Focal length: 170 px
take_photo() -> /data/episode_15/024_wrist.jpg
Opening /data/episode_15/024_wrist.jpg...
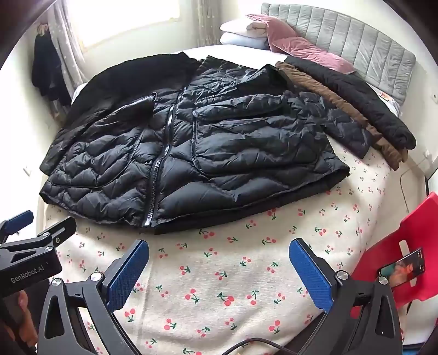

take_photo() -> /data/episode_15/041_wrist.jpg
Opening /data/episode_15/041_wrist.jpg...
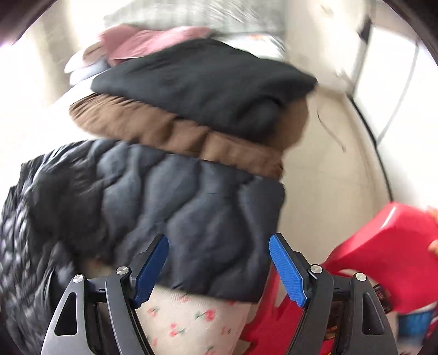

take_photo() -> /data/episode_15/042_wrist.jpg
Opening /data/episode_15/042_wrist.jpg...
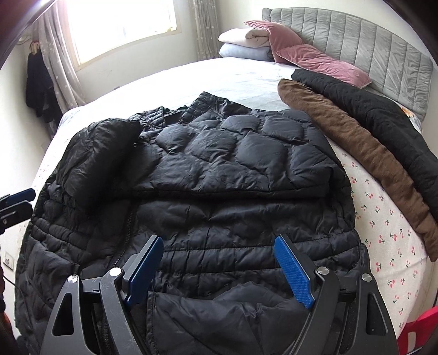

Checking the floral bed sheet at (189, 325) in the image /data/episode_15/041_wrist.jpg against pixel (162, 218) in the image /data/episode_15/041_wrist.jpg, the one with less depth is the floral bed sheet at (189, 325) in the image /data/episode_15/041_wrist.jpg.
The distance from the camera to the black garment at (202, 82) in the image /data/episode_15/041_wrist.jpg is 178 millimeters.
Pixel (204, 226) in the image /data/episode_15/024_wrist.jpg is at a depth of 201 millimeters.
